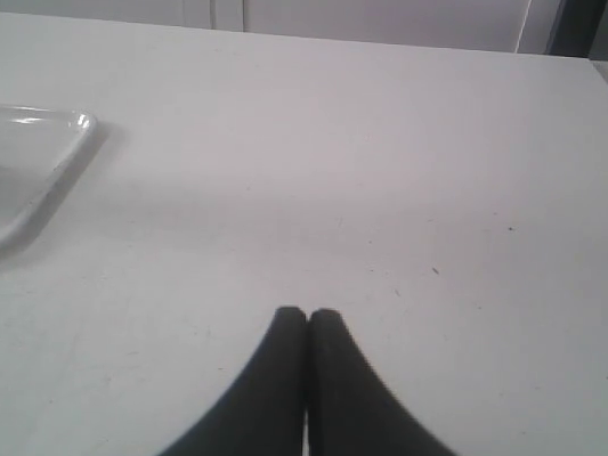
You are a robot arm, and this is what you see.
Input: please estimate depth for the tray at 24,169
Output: In this image, the depth of the tray at 24,169 is roughly 43.7 centimeters.
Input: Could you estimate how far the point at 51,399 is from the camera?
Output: Along the camera's viewing axis, the point at 51,399 is 28.6 centimeters out.
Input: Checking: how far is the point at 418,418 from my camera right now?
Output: The distance between the lens and the point at 418,418 is 28.4 centimeters.
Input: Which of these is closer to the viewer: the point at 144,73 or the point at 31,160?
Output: Measured from the camera, the closer of the point at 144,73 and the point at 31,160 is the point at 31,160.
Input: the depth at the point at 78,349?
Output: Looking through the camera, the point at 78,349 is about 31.0 centimeters away.
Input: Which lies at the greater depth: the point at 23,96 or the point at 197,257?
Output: Between the point at 23,96 and the point at 197,257, the object deeper in the scene is the point at 23,96.
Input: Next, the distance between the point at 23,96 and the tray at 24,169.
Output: The point at 23,96 and the tray at 24,169 sit about 13.9 centimeters from each other.
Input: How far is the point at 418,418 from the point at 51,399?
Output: A straight line from the point at 418,418 to the point at 51,399 would be 18.1 centimeters long.
